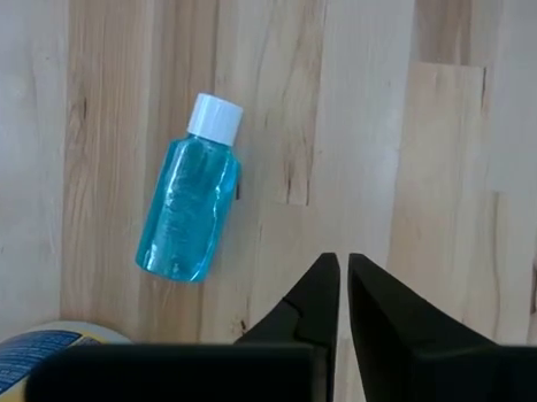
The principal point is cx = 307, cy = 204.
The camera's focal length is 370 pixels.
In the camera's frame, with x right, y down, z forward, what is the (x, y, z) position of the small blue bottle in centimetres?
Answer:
(-5.1, -1.4, 17.7)
